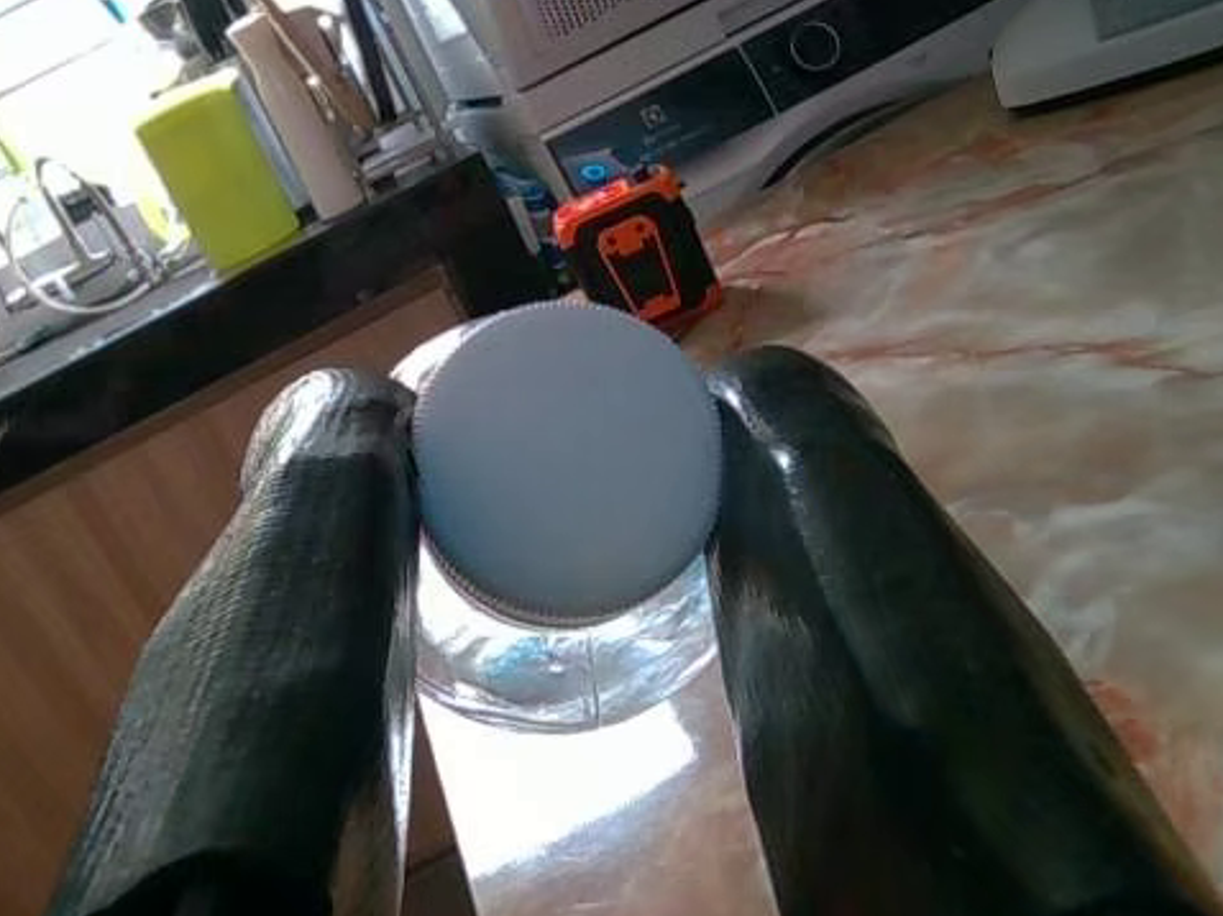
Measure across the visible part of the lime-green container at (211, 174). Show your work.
Physical size ≈ 11.0 cm
Edge pixels: (170, 191), (263, 154)
Size in the image = √((263 - 170)² + (191 - 154)²) = 100 px
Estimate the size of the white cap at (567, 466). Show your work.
Physical size ≈ 2.8 cm
Edge pixels: (562, 305), (572, 620)
Size in the image = √((572 - 562)² + (620 - 305)²) = 315 px
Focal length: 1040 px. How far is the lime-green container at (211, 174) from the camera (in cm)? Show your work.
Distance = focal length · physical size / size in the image = 1040 · 11.0 / 100 = 114.4 cm
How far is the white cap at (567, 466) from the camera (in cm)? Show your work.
Distance = focal length · physical size / size in the image = 1040 · 2.8 / 315 = 9.2 cm
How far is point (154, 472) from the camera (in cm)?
111.4
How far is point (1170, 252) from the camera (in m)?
0.446
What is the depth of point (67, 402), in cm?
107.8
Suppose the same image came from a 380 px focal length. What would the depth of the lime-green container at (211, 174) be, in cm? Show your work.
Distance = focal length · physical size / size in the image = 380 · 11.0 / 100 = 41.8 cm
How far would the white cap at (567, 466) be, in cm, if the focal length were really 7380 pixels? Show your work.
Distance = focal length · physical size / size in the image = 7380 · 2.8 / 315 = 65.6 cm
